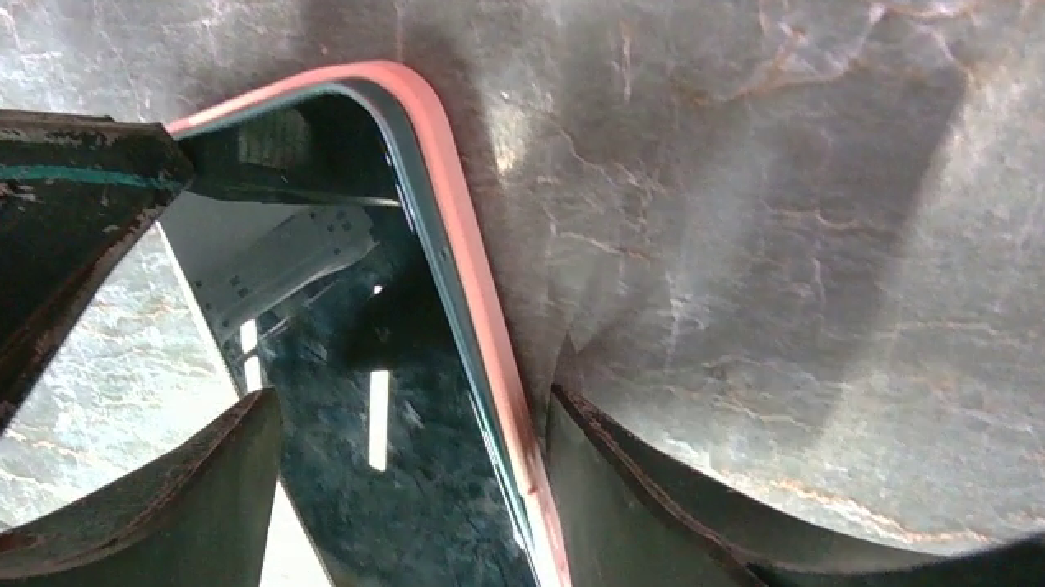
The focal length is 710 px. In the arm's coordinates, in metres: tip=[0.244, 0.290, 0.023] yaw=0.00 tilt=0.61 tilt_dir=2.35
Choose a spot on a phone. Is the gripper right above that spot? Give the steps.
Phone: at (387, 421)
Going straight down, the gripper lands at: (422, 395)
Offset right in the image ≈ -0.009 m
Offset up in the image ≈ -0.009 m
Image right, in the arm's axes = (cos(yaw), sin(yaw)) = (cos(0.00), sin(0.00)) = (1.000, 0.000)
Image up, in the arm's axes = (-sin(yaw), cos(yaw)) = (0.000, 1.000)
Move = offset right × image right + offset up × image up = -0.009 × (1.000, 0.000) + (-0.009) × (0.000, 1.000) = (-0.009, -0.009) m
New position = tip + move = (0.244, 0.290) + (-0.009, -0.009) = (0.235, 0.281) m
Distance to move = √((-0.009)² + (-0.009)²) = 0.013 m
Lined up (within 0.02 m)? 0.013 < 0.02, so yes
